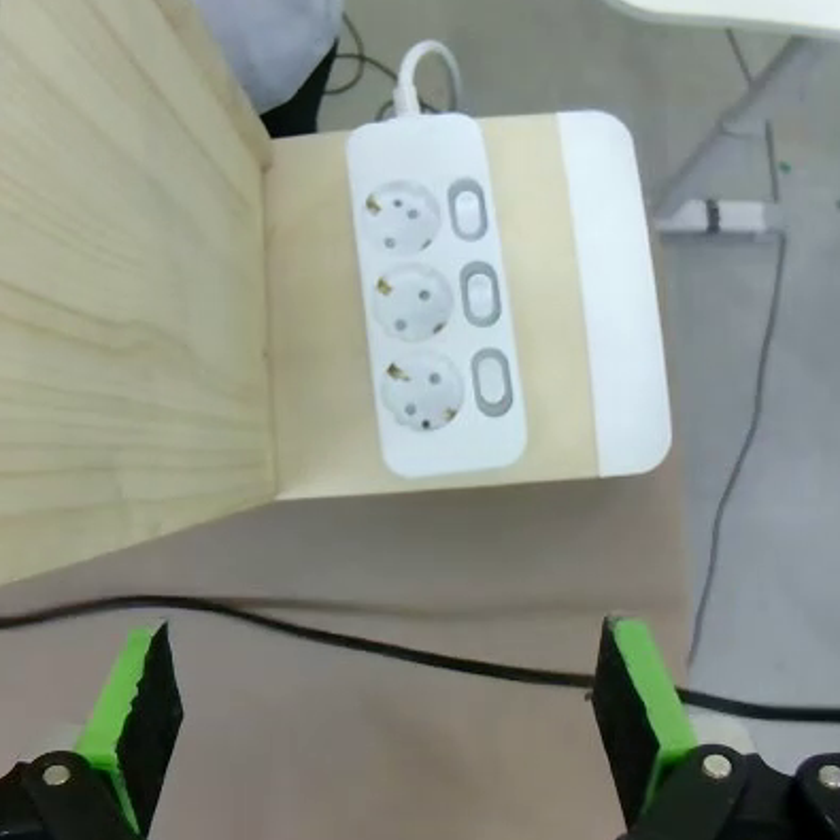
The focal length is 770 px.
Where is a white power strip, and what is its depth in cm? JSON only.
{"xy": [432, 296], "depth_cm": 35.8}
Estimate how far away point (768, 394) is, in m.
1.310
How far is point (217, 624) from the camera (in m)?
0.452
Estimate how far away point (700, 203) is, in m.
1.324
